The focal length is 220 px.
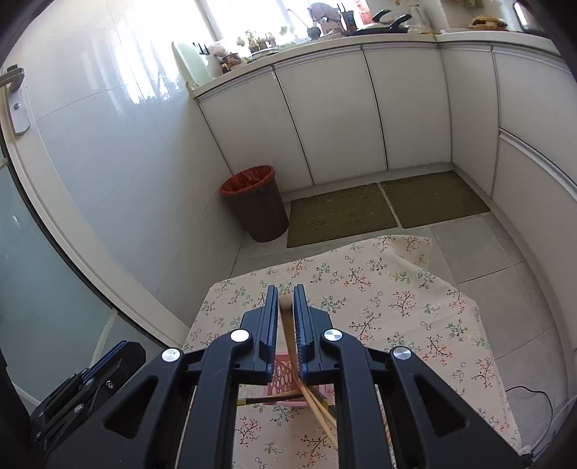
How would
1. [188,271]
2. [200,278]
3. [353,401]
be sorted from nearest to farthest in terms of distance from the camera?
[353,401] < [188,271] < [200,278]

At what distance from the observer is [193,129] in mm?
831

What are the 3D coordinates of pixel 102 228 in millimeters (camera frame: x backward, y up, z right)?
(-408, 25, -448)

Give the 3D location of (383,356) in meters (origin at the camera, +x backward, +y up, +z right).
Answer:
(-0.068, -0.043, 0.036)

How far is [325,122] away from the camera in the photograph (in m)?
0.898

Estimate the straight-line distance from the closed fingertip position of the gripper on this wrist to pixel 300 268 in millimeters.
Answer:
363

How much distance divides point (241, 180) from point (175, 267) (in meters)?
0.561

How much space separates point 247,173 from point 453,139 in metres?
1.085

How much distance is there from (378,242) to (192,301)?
0.608 meters

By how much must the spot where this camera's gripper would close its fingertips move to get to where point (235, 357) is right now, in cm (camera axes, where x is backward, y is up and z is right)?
(6.1, -0.5, -1.8)

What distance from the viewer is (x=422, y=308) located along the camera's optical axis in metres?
0.329

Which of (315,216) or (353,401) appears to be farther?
(315,216)

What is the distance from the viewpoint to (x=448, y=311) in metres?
0.300

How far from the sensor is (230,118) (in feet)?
3.018

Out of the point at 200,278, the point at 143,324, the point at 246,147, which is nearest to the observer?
the point at 143,324

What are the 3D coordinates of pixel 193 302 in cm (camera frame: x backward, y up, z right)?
(-69.6, -21.8, -31.5)

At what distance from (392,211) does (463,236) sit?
1.136 ft

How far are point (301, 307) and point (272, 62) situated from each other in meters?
0.993

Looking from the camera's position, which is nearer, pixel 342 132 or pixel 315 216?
pixel 342 132

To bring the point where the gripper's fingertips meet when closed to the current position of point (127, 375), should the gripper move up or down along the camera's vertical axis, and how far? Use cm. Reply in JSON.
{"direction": "down", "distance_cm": 4.8}

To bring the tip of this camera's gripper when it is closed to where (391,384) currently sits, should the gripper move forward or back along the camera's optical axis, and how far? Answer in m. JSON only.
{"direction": "back", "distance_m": 0.074}

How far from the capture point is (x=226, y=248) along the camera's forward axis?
3.186 feet

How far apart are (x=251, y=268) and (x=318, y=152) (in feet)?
2.058

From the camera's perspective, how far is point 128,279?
36.3cm

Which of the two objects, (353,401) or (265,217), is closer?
(353,401)

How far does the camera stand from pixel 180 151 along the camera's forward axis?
747mm

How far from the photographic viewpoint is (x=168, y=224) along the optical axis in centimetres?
65.2
